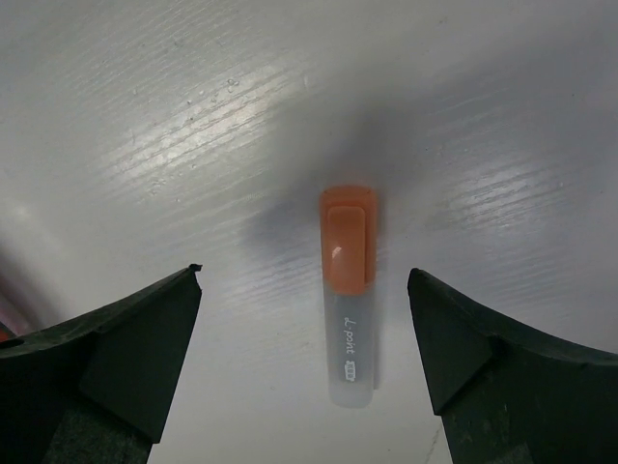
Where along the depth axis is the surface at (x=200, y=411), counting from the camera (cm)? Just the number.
22.9
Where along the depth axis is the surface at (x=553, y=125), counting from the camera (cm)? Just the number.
14.3
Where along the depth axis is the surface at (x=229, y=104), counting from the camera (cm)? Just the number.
15.5
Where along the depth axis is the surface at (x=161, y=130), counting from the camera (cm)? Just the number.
16.2
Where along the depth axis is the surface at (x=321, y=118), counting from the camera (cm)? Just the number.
15.2
